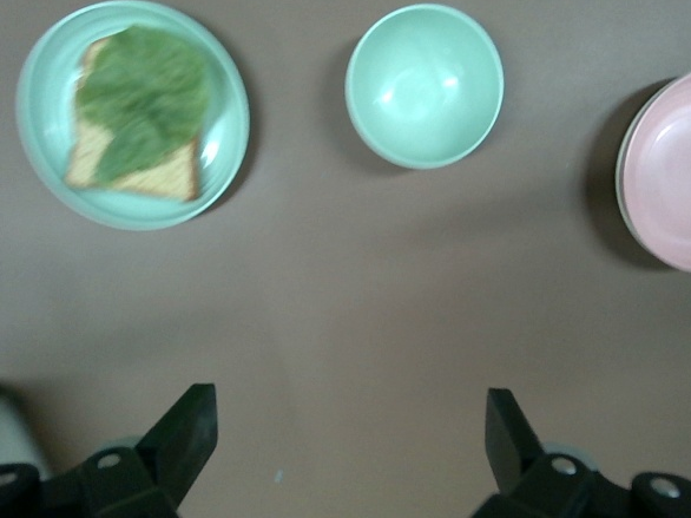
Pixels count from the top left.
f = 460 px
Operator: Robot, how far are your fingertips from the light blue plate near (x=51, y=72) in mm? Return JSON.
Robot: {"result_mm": 433}
